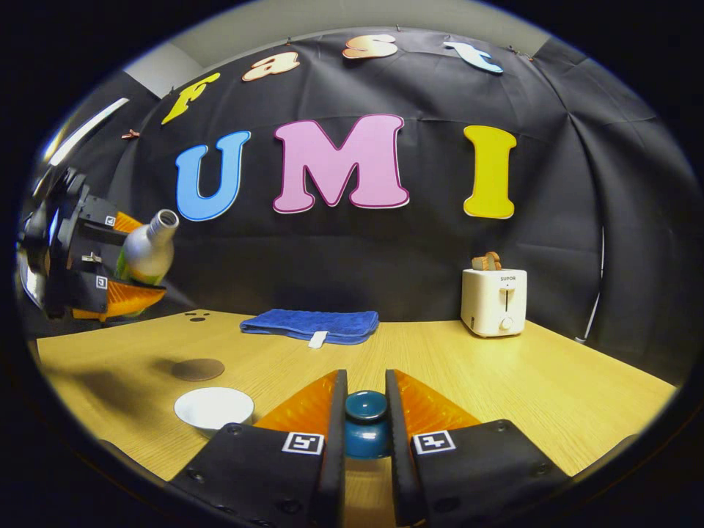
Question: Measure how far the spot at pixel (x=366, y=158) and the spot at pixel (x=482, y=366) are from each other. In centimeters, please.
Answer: Roughly 60.4 centimeters

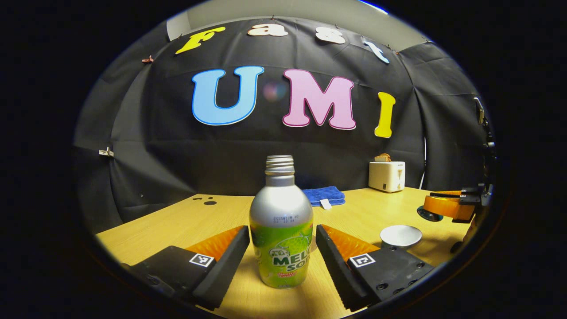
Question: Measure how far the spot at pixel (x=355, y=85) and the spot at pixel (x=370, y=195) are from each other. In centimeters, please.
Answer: Roughly 59.9 centimeters

